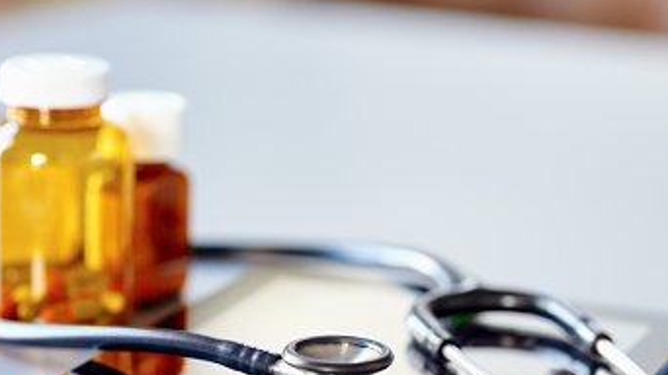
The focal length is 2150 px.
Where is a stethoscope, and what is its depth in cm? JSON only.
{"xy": [354, 362], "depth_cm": 70.0}
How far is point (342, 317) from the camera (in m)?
0.84
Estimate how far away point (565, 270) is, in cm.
93.6
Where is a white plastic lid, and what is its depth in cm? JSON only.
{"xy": [53, 81], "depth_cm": 78.1}
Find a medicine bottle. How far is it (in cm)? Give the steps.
Pixel: (53, 198)
Endpoints: (51, 55), (55, 321)
Size in pixels = √((55 − 51)² + (321 − 55)²) = 266 px
Physical size ≈ 9.9 cm
Distance = focal length × physical size / size in pixels = 2150 × 9.9 / 266 = 80.0 cm
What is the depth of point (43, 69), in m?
0.79
